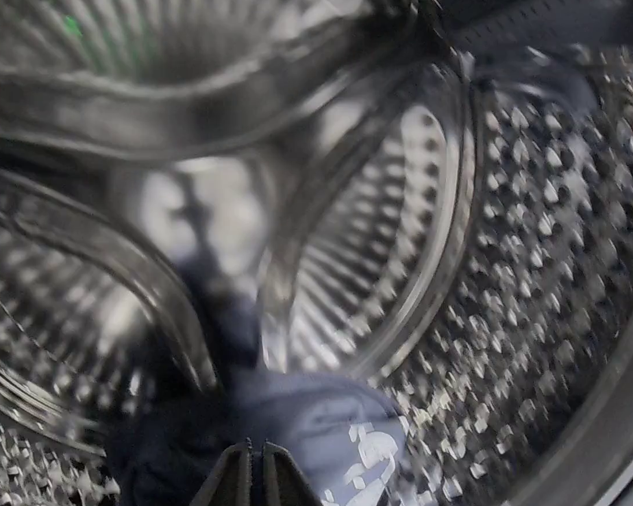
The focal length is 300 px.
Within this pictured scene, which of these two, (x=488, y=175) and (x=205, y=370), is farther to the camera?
(x=488, y=175)

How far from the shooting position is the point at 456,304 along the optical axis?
0.291 m

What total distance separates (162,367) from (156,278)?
0.264 feet

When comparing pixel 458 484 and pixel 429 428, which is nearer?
pixel 458 484

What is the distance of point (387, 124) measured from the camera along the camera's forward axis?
244 millimetres

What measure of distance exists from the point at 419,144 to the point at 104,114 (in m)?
0.256

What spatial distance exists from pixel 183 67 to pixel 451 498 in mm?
366

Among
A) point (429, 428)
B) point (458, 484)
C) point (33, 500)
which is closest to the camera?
point (33, 500)

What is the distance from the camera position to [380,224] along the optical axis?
0.286 m

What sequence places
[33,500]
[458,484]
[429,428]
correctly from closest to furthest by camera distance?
[33,500] < [458,484] < [429,428]

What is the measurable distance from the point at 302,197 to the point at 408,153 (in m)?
0.131

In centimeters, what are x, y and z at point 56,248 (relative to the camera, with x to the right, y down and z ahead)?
(-16.6, -0.8, 14.8)

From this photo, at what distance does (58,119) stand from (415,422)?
0.372m

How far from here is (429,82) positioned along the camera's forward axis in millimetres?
245

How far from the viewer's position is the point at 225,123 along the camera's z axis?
0.557 feet

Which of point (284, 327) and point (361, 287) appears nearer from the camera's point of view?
point (284, 327)

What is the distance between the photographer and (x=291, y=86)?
185 mm

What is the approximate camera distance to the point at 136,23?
134 millimetres

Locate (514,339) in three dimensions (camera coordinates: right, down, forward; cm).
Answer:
(17.0, 6.8, 23.1)

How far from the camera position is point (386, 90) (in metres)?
0.230

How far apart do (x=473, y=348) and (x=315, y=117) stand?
0.235m

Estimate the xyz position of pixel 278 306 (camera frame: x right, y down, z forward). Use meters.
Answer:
(-0.028, 0.040, 0.223)

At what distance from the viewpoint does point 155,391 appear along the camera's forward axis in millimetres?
205
